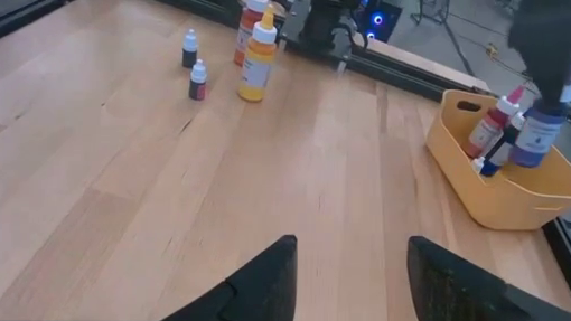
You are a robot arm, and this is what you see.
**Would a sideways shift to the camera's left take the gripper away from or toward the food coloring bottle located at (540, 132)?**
away from

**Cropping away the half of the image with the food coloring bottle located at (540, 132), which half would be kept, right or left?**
left

